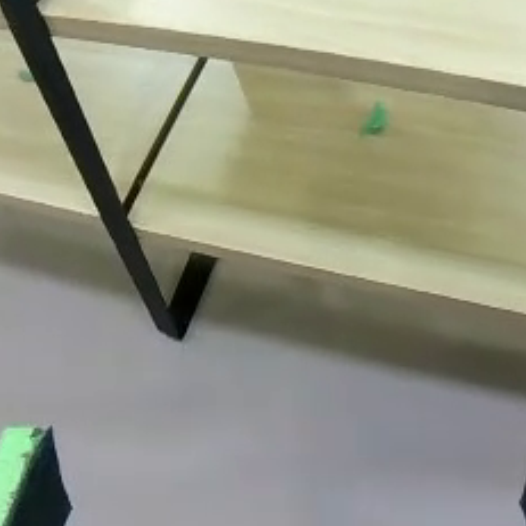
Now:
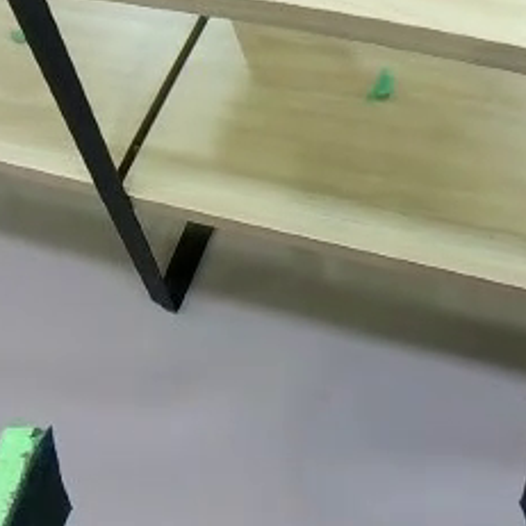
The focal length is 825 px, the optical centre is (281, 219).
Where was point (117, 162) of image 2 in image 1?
[122, 195]
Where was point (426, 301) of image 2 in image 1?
[424, 327]
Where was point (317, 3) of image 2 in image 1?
[309, 44]
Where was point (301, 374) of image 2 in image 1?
[303, 399]
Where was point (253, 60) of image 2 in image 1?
[252, 97]
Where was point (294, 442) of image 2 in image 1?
[297, 465]
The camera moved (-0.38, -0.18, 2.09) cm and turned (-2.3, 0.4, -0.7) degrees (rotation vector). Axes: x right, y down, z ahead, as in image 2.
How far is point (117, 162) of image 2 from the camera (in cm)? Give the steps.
Same point in image 1: (122, 195)
Lens distortion: small
With the camera's turn undone = (122, 195) rotated by (2.3, -0.4, 0.7) degrees = (116, 160)
Parallax in y = 160 - 162 = -2 px, too small to triangulate
Depth by eye ≈ 51.4 cm
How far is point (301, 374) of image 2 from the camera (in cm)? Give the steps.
Same point in image 1: (303, 399)
Lens distortion: small
With the camera's turn undone = (303, 399) rotated by (2.3, -0.4, 0.7) degrees = (295, 365)
Parallax in y = 365 - 374 = -9 px, too small to triangulate
Depth by eye ≈ 59.7 cm
